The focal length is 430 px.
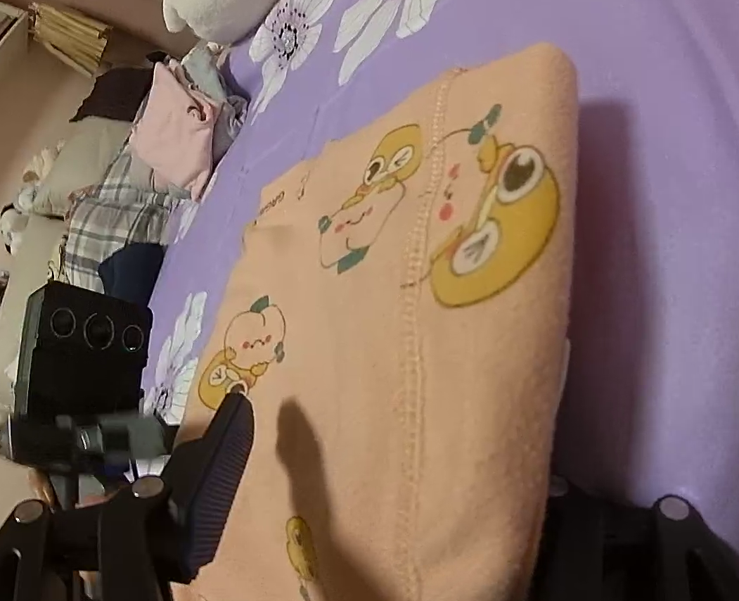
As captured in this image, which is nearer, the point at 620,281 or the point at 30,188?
the point at 620,281

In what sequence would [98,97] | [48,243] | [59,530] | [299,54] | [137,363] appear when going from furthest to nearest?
[98,97] → [48,243] → [299,54] → [137,363] → [59,530]

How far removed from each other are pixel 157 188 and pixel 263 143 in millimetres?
785

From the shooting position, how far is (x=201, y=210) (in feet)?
2.05

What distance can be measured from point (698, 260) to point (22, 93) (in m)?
2.14

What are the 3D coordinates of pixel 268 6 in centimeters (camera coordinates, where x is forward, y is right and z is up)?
(50.5, -14.3, 42.5)

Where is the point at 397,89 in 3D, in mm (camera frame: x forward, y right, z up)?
(207, 15, 110)

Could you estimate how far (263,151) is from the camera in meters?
0.41

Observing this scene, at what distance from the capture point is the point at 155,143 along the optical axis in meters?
0.70

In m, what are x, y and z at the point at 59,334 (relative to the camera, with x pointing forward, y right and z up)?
(0.178, -0.158, -0.018)

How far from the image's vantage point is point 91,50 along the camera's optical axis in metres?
1.26

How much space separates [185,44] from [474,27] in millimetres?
1774

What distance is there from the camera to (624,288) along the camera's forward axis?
78 mm

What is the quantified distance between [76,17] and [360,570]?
187.7cm

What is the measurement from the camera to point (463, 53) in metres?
0.17

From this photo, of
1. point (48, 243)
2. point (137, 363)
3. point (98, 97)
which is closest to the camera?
point (137, 363)

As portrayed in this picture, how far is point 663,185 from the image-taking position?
75 millimetres

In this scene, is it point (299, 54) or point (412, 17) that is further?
point (299, 54)

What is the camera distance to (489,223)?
80 millimetres

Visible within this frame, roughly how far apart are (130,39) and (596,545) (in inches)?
80.36

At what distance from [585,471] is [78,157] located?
66.32 inches

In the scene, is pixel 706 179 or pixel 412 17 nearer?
pixel 706 179

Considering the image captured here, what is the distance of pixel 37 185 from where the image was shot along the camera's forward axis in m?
1.24
